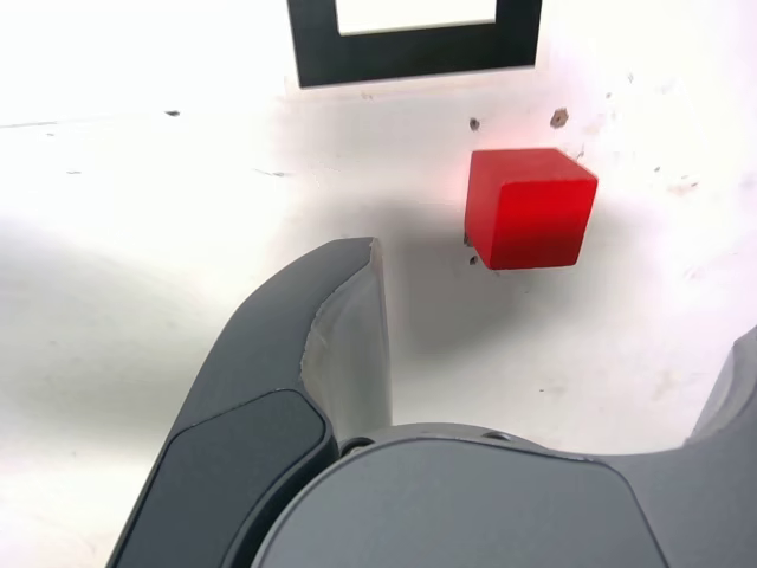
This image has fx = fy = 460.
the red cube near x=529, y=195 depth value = 17.9 cm
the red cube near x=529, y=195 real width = 5.3 cm
